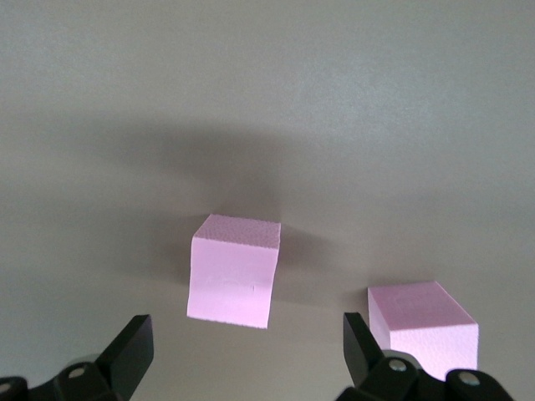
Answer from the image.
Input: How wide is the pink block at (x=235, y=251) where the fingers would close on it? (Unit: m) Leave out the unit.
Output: 0.057
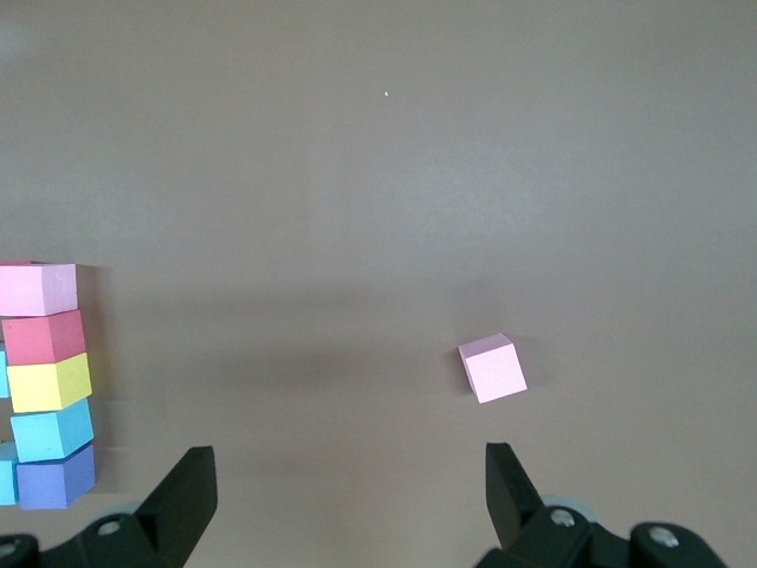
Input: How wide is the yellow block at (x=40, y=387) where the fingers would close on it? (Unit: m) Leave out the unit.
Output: 0.058
